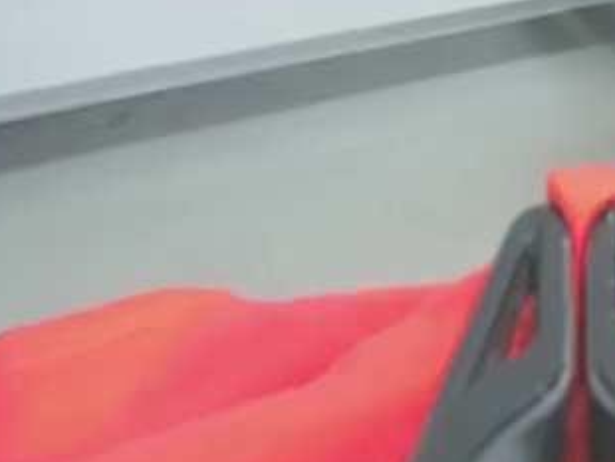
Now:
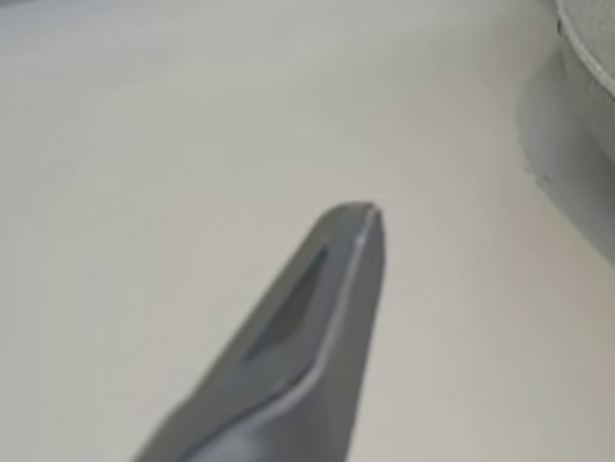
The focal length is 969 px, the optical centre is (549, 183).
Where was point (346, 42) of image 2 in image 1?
[517, 146]
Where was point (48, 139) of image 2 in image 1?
[284, 217]
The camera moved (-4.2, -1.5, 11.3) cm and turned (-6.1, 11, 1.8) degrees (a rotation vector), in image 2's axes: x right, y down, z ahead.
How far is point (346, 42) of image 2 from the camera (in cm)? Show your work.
In image 1: (517, 146)
Lens distortion: small
With the camera's turn undone = (517, 146) rotated by (6.1, -11, -1.8) degrees = (323, 43)
Parallax in x = 323 - 346 = -23 px
Pixels from centre = 323 - 549 = -226 px
Depth = (focal length · move right - pixels from centre · move ahead) / parallax = (969 · (-4.2) - (-226) · 11.3) / (-23) = (-4069.8 - (-2553.8)) / (-23) = -1516 / (-23) = 65.9 cm
